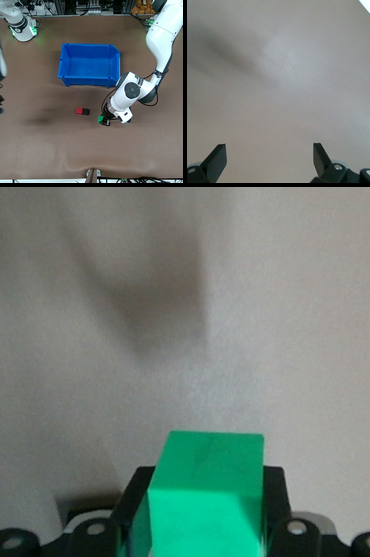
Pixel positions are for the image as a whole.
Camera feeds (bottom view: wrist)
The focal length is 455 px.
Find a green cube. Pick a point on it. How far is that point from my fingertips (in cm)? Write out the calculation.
Where the fingertips would meet: at (209, 512), depth ≈ 16.4 cm
Green cube: at (207, 506), depth ≈ 12.8 cm
Ahead = object depth - fingertip depth = 12.8 - 16.4 = -3.6 cm
Right of the fingertips ≈ 0.2 cm
Down from the fingertips ≈ -1.6 cm
Distance = √(ahead² + right² + down²) = √((-3.6)² + 0.2² + (-1.6)²) = 3.9 cm
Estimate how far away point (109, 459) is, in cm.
25.2
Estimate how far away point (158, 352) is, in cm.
22.8
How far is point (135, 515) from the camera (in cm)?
12.9
